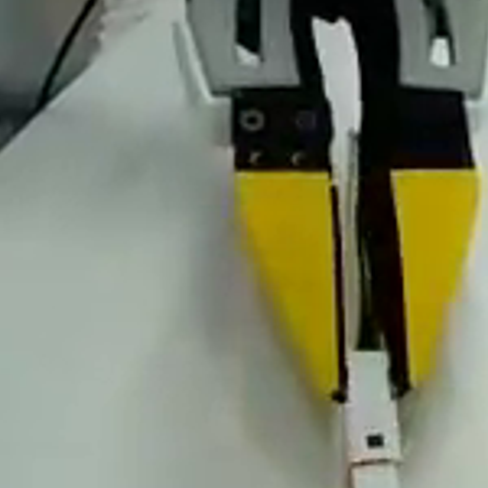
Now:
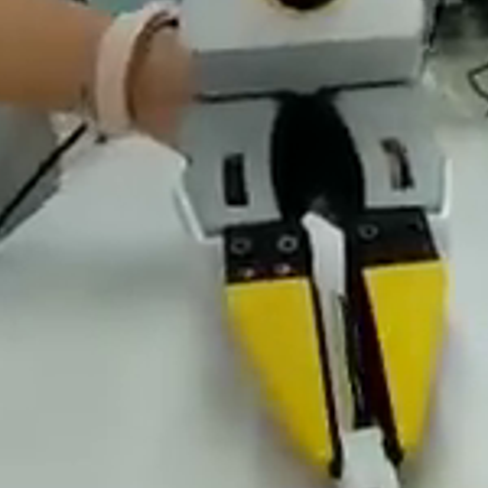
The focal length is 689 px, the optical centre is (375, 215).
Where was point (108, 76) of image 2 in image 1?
moved
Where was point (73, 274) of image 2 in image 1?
[143, 140]
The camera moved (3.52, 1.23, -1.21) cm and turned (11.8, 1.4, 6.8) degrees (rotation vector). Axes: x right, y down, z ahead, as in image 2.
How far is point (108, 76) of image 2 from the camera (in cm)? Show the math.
Match in image 1: it moved, so can't triangulate
Depth by eye ≈ 26.9 cm
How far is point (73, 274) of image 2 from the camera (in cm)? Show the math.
Match in image 1: (143, 140)
Lens distortion: too large to triangulate
Depth by eye ≈ 32.6 cm
